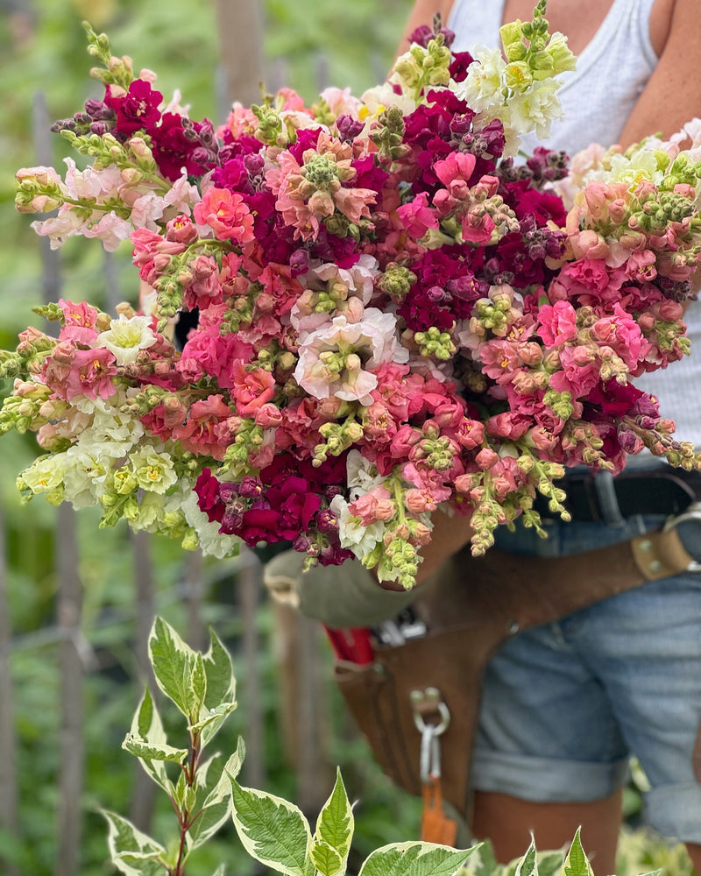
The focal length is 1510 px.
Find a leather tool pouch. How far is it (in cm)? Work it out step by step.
Position in the image: (471, 642)
Opposite edges: (366, 734), (671, 532)
Apparent size = √((671 − 366)² + (734 − 532)²) = 366 px
Physical size ≈ 32.4 cm
Depth = focal length × physical size / apparent size = 1510 × 32.4 / 366 = 133.7 cm
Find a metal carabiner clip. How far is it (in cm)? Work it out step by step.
Position in the image: (429, 730)
Opposite edges: (428, 688), (429, 780)
Apparent size = √((429 − 428)² + (780 − 688)²) = 92 px
Physical size ≈ 8.3 cm
Depth = focal length × physical size / apparent size = 1510 × 8.3 / 92 = 136.2 cm
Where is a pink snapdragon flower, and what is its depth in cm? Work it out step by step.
Position in the image: (225, 215)
Opposite edges: (202, 197), (254, 238)
Apparent size = √((254 − 202)² + (238 − 197)²) = 66 px
Physical size ≈ 4.3 cm
Depth = focal length × physical size / apparent size = 1510 × 4.3 / 66 = 98.4 cm
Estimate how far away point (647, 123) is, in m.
1.132
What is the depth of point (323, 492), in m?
1.026
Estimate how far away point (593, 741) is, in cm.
135.8
